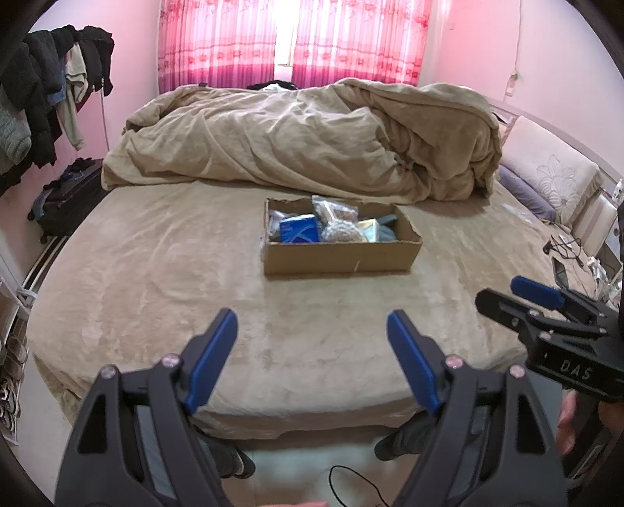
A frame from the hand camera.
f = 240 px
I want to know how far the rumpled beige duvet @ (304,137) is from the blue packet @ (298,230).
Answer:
The distance is about 295mm.
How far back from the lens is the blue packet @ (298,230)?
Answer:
It's about 354mm away.
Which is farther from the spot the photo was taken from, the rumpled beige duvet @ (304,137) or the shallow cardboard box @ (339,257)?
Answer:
The rumpled beige duvet is more distant.
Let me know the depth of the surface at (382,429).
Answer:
Around 586mm.
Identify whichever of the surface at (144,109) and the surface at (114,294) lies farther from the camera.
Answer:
the surface at (144,109)
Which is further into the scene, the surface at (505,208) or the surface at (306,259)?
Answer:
The surface at (505,208) is farther.
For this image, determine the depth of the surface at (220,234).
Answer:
The camera is 427mm from the surface at (220,234).
